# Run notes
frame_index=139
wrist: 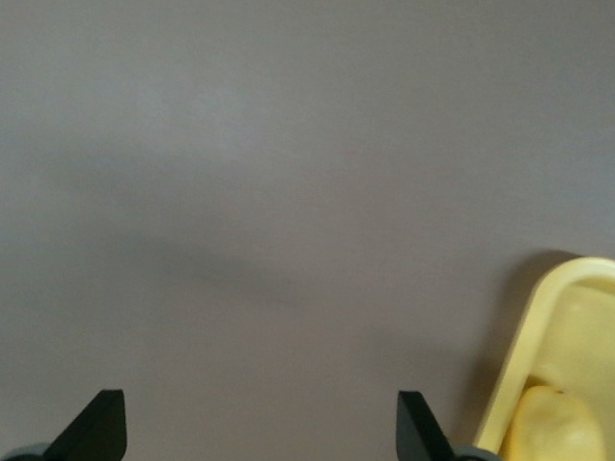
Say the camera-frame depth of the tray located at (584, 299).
The tray located at (584, 299) sits about 32.4cm away.

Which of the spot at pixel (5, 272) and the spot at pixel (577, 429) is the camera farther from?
It's the spot at pixel (5, 272).

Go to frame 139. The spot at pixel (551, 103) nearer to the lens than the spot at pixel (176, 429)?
yes

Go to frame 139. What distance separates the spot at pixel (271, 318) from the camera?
Around 37.8cm.

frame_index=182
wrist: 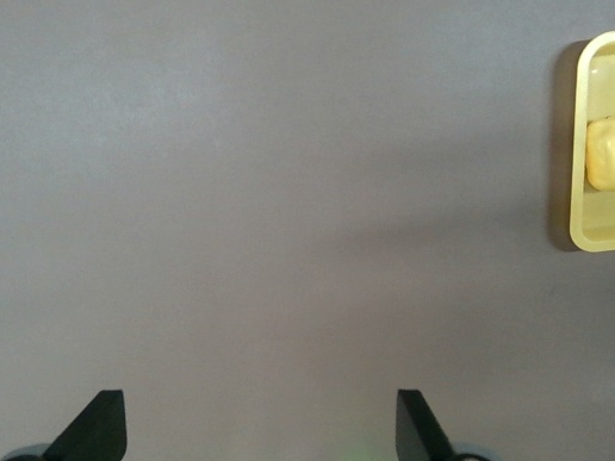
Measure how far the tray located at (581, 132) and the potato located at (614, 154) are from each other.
I get 4.4cm.

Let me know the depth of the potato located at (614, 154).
Somewhere near 54.9cm.

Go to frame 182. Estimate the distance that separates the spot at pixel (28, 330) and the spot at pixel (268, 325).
Around 33.2cm, point to point.

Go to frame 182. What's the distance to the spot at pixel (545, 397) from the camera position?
Roughly 64.7cm.

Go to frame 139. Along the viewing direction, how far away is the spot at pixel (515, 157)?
Estimated at 33.1cm.

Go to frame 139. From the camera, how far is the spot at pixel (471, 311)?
I'd estimate 34.1cm.

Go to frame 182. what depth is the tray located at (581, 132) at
Looks like 56.3cm.

